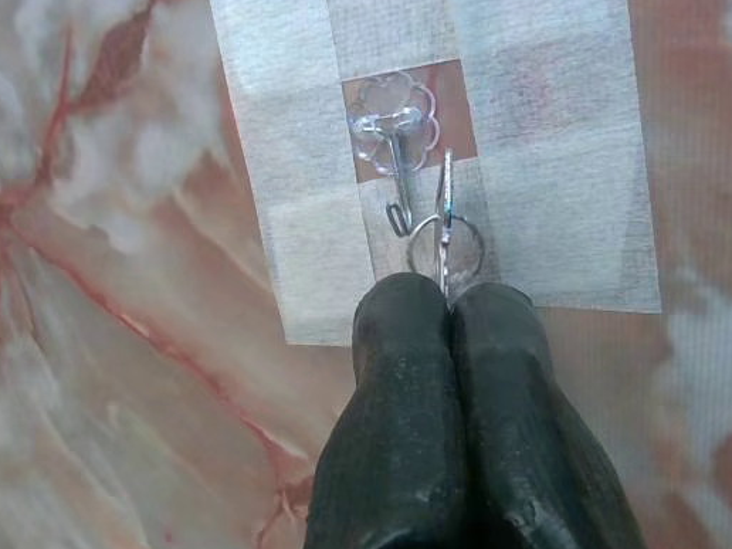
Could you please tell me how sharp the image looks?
Slightly soft and grainy
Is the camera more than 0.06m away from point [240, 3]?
Yes
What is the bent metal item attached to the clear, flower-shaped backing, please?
A hook
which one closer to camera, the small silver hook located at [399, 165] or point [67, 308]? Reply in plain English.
Going with the small silver hook located at [399, 165].
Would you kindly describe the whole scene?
Two dark gripper fingers reach in from the bottom of the view, with a shiny metal ring-shaped item at their tips. Just beyond them is a metal hook on a clear, scalloped backing, near whitish fabric-like strips that frame an open patch. The surface underneath has a marbled pattern in reddish-brown, cream and grey.
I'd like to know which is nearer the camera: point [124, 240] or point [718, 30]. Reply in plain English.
Point [718, 30] is nearer the lens.
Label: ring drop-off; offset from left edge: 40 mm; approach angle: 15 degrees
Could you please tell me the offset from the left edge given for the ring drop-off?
The offset from the left edge for the ring drop-off is 40 mm.
